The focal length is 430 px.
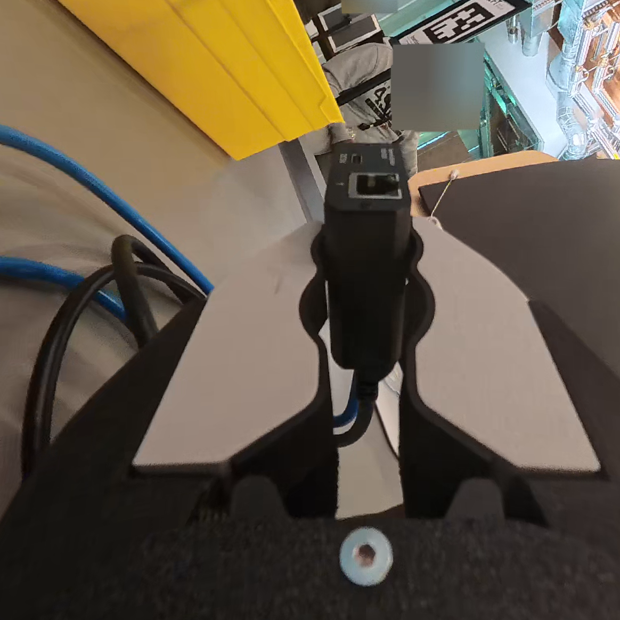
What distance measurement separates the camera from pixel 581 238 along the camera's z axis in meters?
0.453

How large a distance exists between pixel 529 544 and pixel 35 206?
200mm

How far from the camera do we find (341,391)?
0.388 m

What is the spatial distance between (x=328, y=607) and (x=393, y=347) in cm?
7.8

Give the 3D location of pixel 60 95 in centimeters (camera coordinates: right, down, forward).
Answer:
(-12.1, -10.8, 22.0)

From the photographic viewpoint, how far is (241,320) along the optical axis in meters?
0.092

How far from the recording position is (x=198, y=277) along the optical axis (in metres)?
0.233

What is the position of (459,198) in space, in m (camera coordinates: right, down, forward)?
(0.166, -0.124, 0.442)

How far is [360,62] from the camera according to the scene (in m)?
1.735

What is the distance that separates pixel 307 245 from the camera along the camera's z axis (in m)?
0.112

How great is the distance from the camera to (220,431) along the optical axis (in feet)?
0.237

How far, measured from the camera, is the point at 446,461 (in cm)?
7.0

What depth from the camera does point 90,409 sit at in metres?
0.078

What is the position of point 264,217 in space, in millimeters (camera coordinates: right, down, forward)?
(-39, -88, 397)
